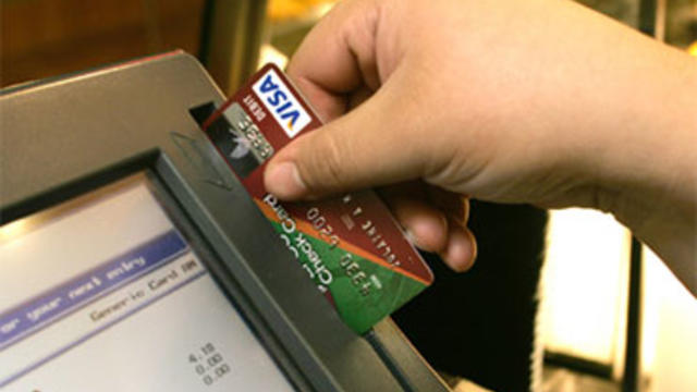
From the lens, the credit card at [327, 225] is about 12.8 inches away.
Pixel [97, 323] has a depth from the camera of 11.7 inches.
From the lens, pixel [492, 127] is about 12.4 inches away.
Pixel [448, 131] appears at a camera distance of 12.4 inches.
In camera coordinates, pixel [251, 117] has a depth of 12.8 inches.
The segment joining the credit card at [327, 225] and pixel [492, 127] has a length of 2.4 inches.
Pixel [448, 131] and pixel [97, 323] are 4.7 inches apart.
